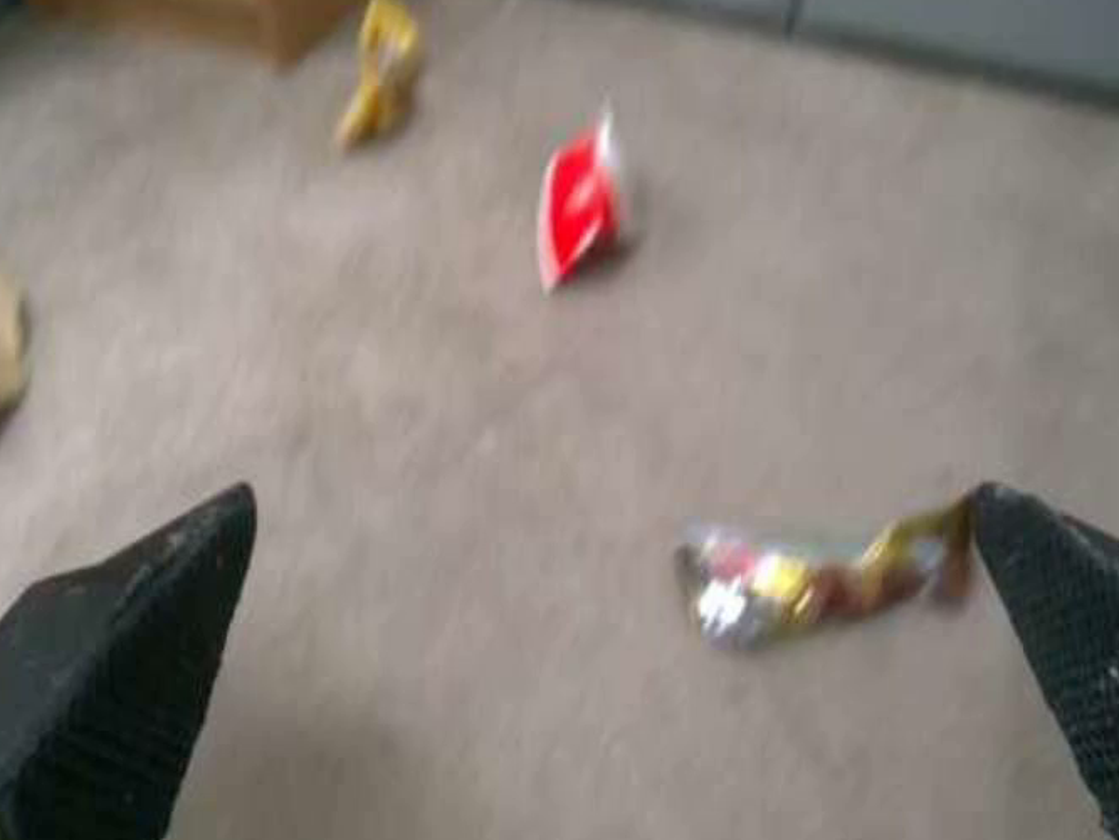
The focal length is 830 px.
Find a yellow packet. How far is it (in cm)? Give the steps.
Position in the image: (382, 57)
Edges: (358, 64), (417, 76)
Size in pixels = √((417 − 358)² + (76 − 64)²) = 60 px
Actual size ≈ 6.7 cm
Depth = focal length × actual size / size in pixels = 830 × 6.7 / 60 = 92.7 cm
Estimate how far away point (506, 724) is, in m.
0.489
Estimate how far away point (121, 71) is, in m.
0.980
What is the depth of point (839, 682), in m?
0.503
